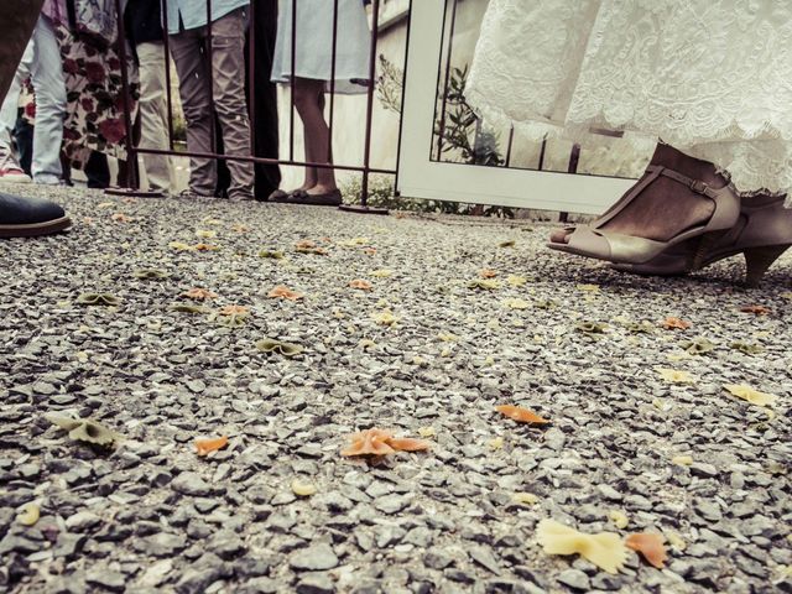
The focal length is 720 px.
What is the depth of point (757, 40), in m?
1.173
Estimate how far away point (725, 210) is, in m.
1.249
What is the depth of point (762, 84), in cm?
117.4
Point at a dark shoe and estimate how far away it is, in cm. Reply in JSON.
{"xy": [317, 198], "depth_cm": 234.2}
